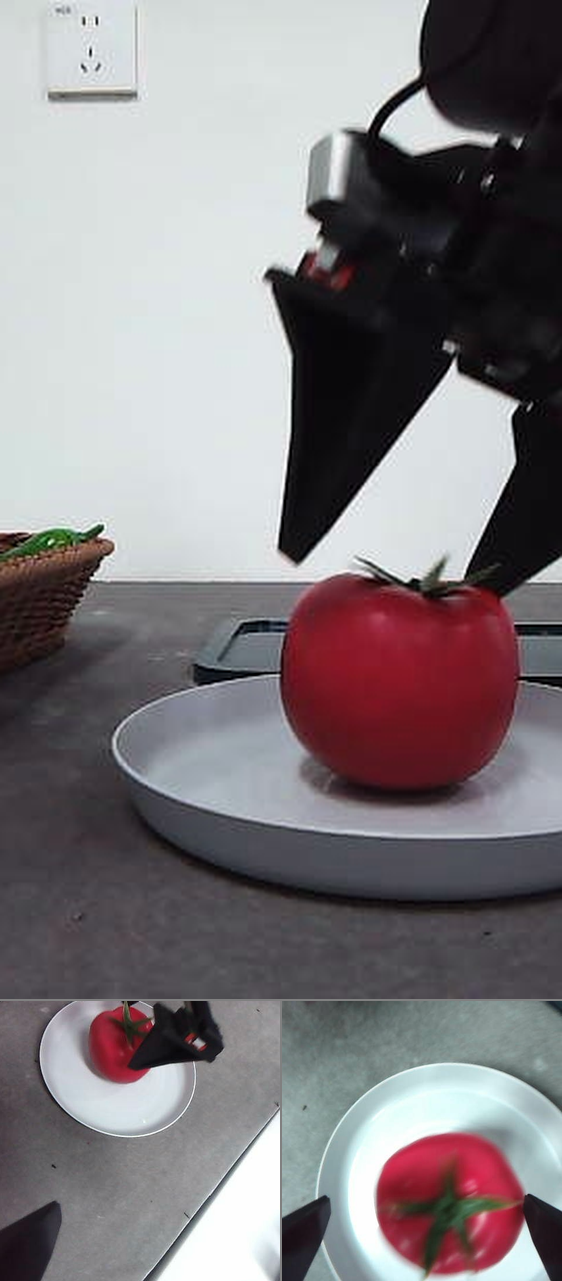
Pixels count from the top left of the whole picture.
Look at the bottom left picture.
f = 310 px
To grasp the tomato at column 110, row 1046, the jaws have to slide left.
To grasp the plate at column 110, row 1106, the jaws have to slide left.
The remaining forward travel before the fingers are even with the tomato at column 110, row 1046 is 227 mm.
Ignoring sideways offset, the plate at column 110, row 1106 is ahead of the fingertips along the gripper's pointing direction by 248 mm.
